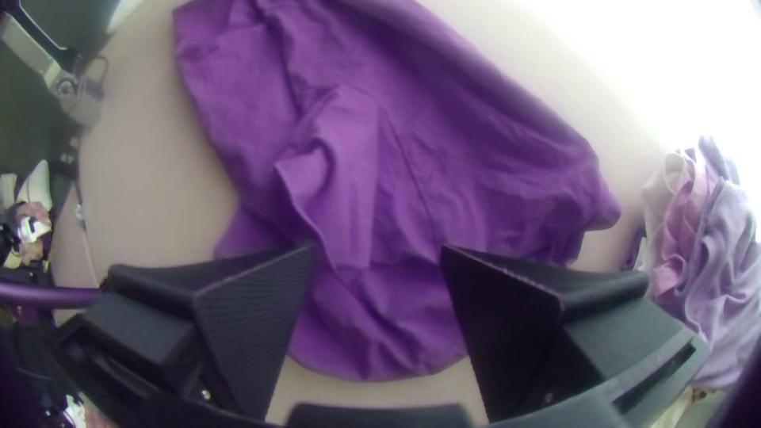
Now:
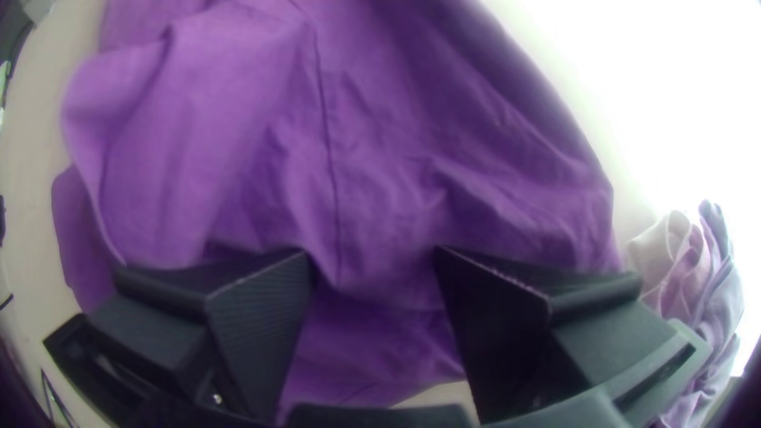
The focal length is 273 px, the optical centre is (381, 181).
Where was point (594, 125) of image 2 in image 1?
[592, 105]
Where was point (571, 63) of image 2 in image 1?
[562, 61]
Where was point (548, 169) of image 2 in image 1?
[551, 158]
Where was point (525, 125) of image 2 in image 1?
[529, 135]
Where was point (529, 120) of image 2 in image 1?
[531, 131]
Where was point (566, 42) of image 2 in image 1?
[555, 43]
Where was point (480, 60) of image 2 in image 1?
[491, 101]
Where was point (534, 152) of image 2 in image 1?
[539, 150]
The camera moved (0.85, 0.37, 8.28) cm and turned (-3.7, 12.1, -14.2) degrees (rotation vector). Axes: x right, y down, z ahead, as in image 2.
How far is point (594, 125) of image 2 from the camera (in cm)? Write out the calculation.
Same point in image 1: (592, 105)
Lens distortion: too large to triangulate
Estimated depth ≈ 18.1 cm
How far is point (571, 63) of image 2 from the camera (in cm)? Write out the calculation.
Same point in image 1: (562, 61)
Lens distortion: too large to triangulate
Estimated depth ≈ 18.8 cm
